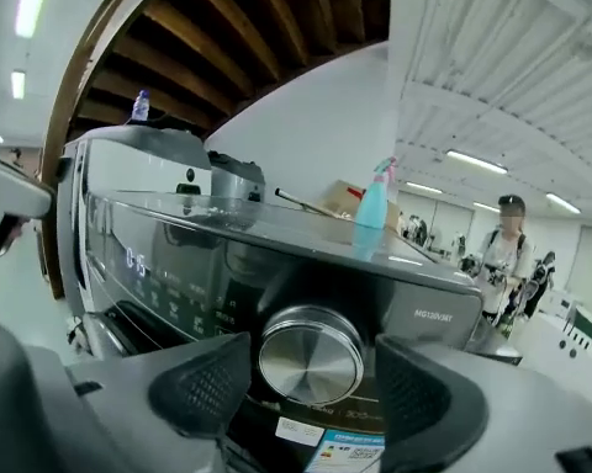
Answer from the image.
Which of point 403,296 and point 253,415 is at the front, depth-wise? Point 403,296
How much distance separates the camera from the round brushed-metal dial near 310,356? 9.0 cm
Measured from the camera, is point 434,290 farther than point 352,177? No
What's the camera's distance to point 402,185? 591.1 cm
how far is it the round brushed-metal dial near 310,356 to point 434,290 8.1 cm
320 cm: is point 262,121 farther than that from the camera? No
What's the distance from my viewpoint to point 283,117? 154.6 cm
Can you measure point 403,296 to point 352,177? 165.8 cm
